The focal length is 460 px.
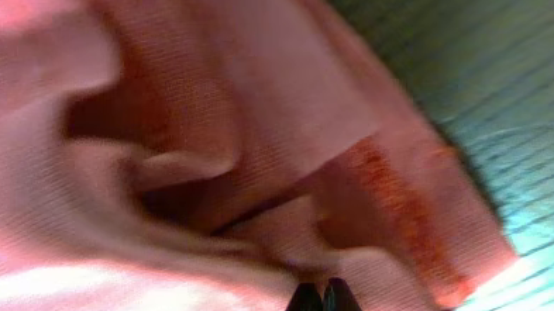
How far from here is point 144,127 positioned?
10.1 cm

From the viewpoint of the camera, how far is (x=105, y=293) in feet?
0.344

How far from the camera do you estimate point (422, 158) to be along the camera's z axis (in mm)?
94

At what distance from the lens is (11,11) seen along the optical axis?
0.096m

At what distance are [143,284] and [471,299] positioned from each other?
2.98 inches

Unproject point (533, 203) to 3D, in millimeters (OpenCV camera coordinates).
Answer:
(56, 10, 94)

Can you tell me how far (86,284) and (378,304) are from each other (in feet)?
0.212

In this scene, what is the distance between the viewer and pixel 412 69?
0.089 m

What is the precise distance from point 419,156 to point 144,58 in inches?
2.38

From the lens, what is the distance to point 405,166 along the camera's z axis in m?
0.096

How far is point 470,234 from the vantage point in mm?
98

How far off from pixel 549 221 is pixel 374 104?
47mm

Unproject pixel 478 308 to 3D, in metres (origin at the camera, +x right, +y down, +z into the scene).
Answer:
(0.049, 0.037, 0.107)

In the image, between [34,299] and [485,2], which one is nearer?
[485,2]

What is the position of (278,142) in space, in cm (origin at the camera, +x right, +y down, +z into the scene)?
(0.1, -0.3, 9.7)

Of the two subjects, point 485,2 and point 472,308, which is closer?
point 485,2

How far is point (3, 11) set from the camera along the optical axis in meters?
0.097

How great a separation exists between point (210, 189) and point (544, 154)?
0.072 meters

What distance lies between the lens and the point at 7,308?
4.37 inches

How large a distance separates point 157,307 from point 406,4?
0.085 meters
